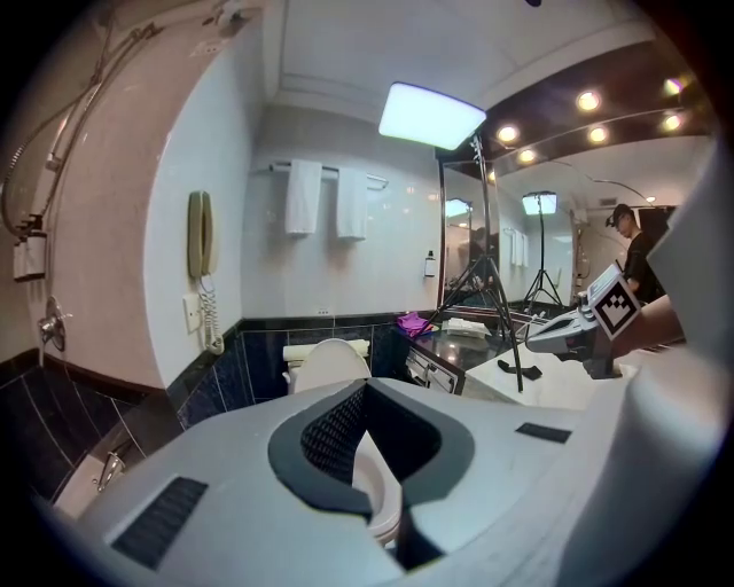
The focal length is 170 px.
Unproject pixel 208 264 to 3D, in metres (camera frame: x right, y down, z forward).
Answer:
(-0.382, -0.068, 0.345)

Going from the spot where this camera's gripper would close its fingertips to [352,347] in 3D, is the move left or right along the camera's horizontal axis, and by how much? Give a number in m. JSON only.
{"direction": "left", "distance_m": 0.050}

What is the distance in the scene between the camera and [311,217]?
711 mm

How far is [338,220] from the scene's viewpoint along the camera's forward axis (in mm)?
776

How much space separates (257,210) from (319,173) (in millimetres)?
340

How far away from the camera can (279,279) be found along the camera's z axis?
0.783 metres

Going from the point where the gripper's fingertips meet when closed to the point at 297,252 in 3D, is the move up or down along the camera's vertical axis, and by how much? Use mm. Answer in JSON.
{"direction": "up", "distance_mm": 241}

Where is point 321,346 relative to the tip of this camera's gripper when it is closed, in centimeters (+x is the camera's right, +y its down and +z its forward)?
(-17.8, 17.8, 58.9)

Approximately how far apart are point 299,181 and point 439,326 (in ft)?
3.661

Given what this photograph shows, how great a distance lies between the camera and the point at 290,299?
31.97 inches

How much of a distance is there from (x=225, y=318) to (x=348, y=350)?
0.515 m

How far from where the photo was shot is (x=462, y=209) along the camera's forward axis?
44.24 inches

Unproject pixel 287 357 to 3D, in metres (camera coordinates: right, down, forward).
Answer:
(-0.354, 0.310, 0.756)

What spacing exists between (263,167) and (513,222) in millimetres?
2088

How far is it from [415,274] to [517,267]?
1324 millimetres

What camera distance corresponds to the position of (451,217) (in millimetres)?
1093

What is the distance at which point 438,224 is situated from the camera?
1061 millimetres

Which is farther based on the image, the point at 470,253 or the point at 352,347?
the point at 470,253

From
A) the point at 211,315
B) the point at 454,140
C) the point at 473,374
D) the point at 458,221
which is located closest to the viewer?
the point at 211,315

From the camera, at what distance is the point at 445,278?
3.680 ft

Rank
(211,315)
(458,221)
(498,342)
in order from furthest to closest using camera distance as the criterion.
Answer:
(458,221) → (498,342) → (211,315)

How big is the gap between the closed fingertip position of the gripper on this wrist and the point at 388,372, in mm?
1069

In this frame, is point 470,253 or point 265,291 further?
point 470,253

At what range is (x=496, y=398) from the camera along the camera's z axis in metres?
0.407

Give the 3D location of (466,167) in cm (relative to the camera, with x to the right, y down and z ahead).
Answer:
(74.8, -89.4, 98.4)

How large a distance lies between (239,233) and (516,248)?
2.212m

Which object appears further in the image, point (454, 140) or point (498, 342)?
point (498, 342)
